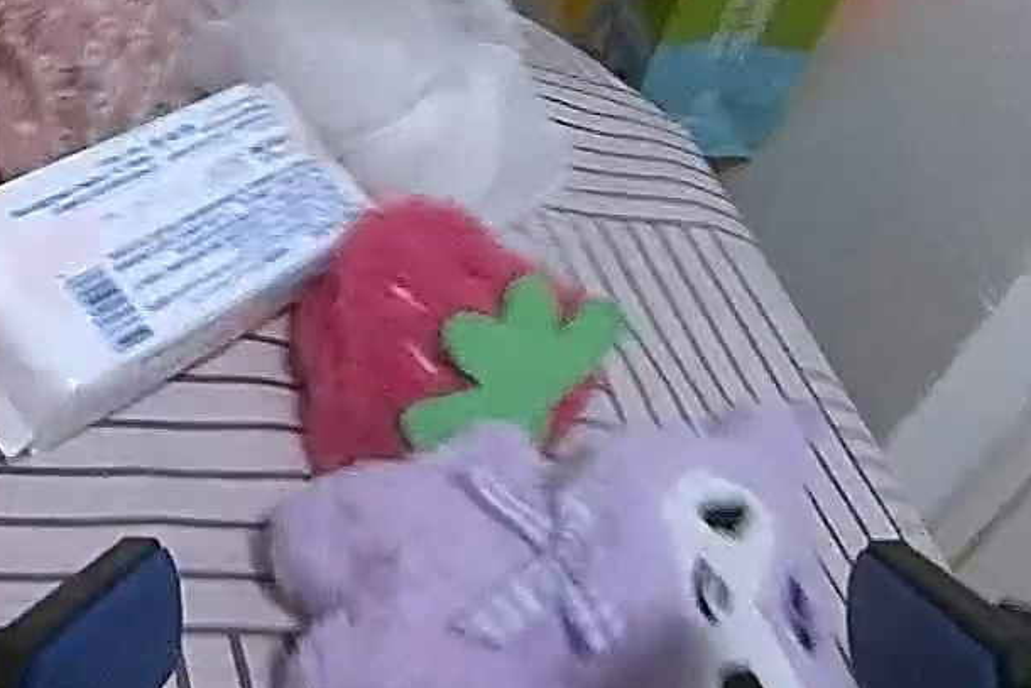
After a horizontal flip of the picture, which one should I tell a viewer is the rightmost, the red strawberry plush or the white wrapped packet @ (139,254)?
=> the white wrapped packet
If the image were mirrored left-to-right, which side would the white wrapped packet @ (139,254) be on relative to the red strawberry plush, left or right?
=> right
